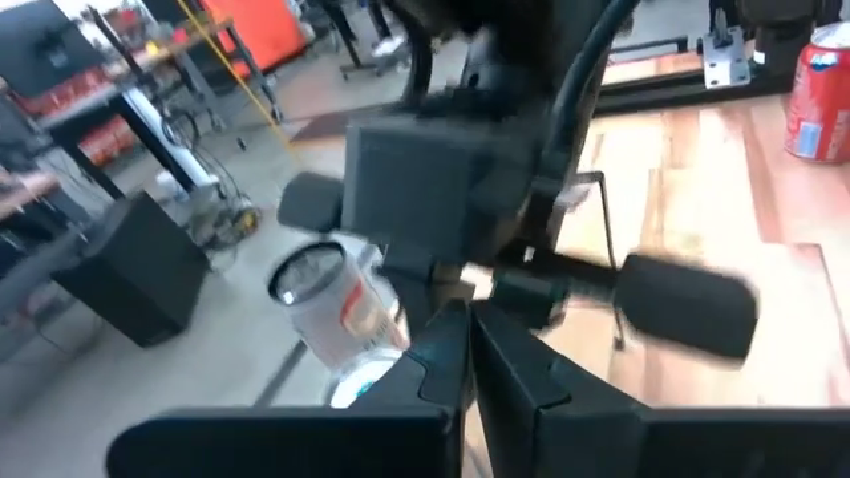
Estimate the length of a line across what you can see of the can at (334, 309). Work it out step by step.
True size: about 5.1 cm
Endpoints: (299, 333), (370, 286)
Size in the image = sqrt((370 - 299)^2 + (333 - 286)^2) = 85 px
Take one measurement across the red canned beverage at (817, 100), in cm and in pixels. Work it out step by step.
True size: about 12.5 cm
Endpoints: (817, 29), (817, 161)
Size in the image = 161 - 29 = 132 px
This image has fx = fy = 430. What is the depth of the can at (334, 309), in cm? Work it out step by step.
Distance from the camera = focal length * true size / size in the image = 430 * 5.1 / 85 = 25.8 cm
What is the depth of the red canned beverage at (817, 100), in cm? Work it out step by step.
Distance from the camera = focal length * true size / size in the image = 430 * 12.5 / 132 = 40.7 cm
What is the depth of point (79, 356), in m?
2.338
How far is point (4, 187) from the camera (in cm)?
209.8
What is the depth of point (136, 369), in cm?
207.2
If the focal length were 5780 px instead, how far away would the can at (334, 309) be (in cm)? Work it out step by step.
Distance from the camera = focal length * true size / size in the image = 5780 * 5.1 / 85 = 346.8 cm
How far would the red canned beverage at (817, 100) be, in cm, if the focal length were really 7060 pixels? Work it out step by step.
Distance from the camera = focal length * true size / size in the image = 7060 * 12.5 / 132 = 668.6 cm
